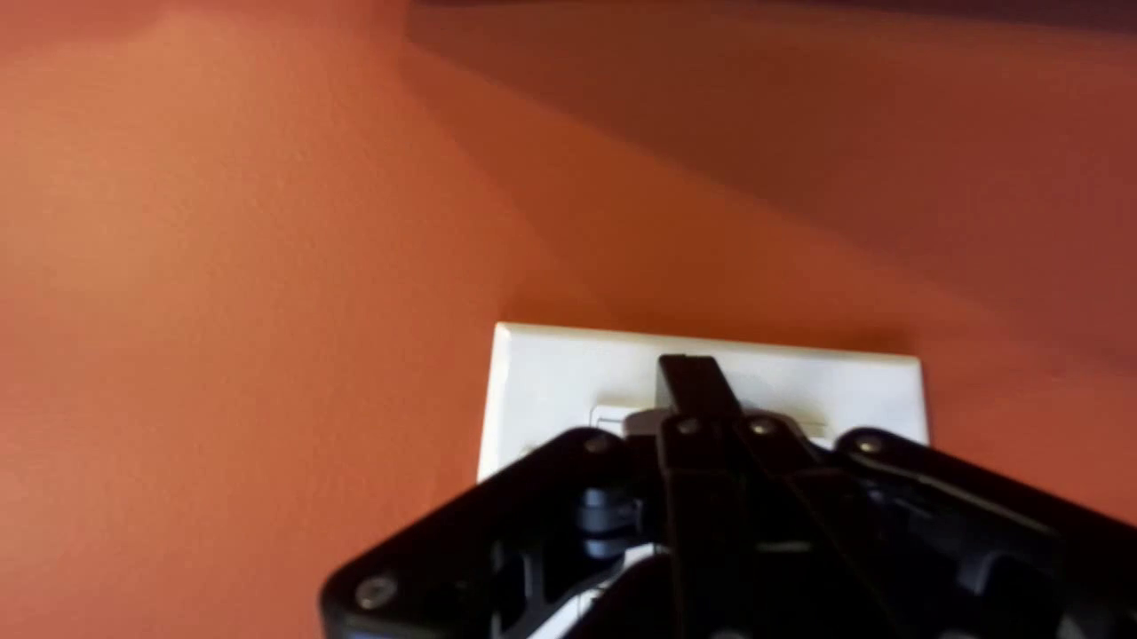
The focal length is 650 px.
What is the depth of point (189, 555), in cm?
16.7
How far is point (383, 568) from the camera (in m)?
0.089
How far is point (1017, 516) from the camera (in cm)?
10.1
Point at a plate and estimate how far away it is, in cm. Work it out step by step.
Position in the image: (546, 364)
Endpoints: (486, 402), (919, 366)
Span in the image = sqrt((919 - 486)^2 + (402 - 366)^2) = 434 px
Real span: about 12.4 cm
Depth = focal length * real span / span in the image = 650 * 12.4 / 434 = 18.6 cm
